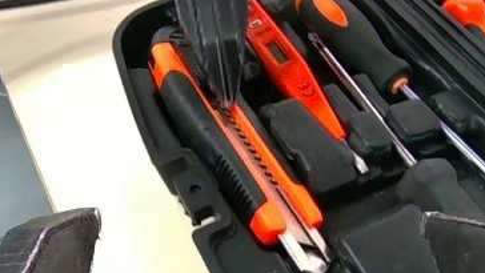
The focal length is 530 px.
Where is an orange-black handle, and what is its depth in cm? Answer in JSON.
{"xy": [284, 65], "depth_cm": 25.1}
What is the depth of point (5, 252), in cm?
7.3
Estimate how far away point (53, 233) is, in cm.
8.0
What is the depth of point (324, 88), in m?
0.246
